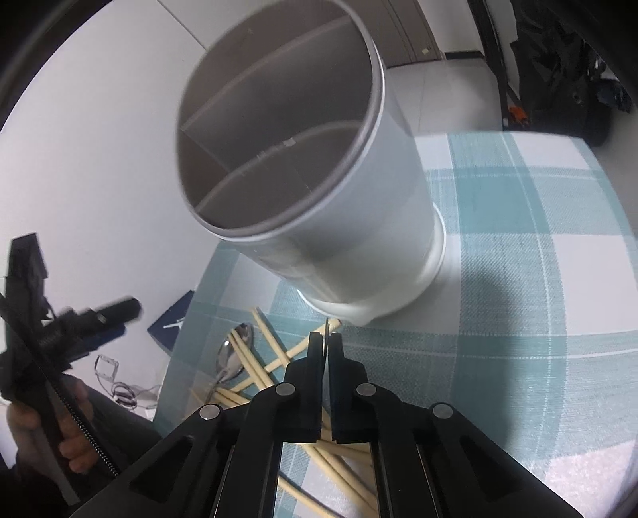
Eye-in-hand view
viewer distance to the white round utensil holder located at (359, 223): 8cm
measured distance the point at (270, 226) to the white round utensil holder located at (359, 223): 3cm
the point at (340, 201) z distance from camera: 7cm
